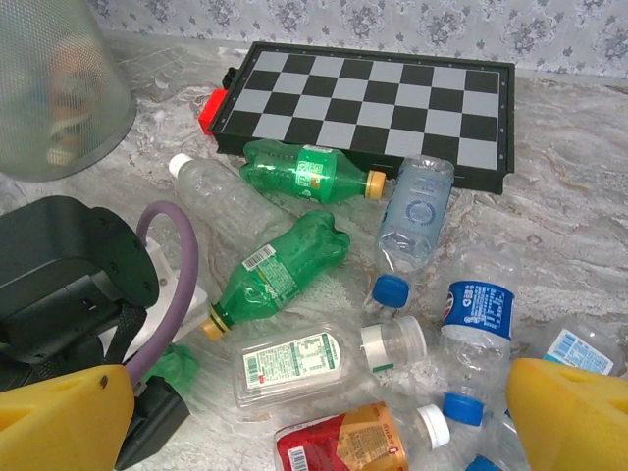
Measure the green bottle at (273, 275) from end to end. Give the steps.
Real size ≈ 15.2 cm
Opposite edges: (203, 329), (335, 229)
Size in the image = sqrt((335 - 203)^2 + (329 - 229)^2) = 166 px
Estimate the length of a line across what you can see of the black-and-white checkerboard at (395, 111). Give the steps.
Real size ≈ 34.9 cm
Opposite edges: (232, 87), (511, 129)
Size in the image = sqrt((511 - 232)^2 + (129 - 87)^2) = 282 px
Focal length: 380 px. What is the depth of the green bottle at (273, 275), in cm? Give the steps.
Depth = focal length * real size / size in the image = 380 * 15.2 / 166 = 34.8 cm
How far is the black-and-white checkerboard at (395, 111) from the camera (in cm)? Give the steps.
Depth = focal length * real size / size in the image = 380 * 34.9 / 282 = 47.0 cm
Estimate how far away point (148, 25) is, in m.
0.672
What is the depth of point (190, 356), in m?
0.343
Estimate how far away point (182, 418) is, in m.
0.289
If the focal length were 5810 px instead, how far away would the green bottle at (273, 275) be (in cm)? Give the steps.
Depth = focal length * real size / size in the image = 5810 * 15.2 / 166 = 532.0 cm
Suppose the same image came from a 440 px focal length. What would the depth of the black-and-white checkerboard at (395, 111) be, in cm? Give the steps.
Depth = focal length * real size / size in the image = 440 * 34.9 / 282 = 54.5 cm
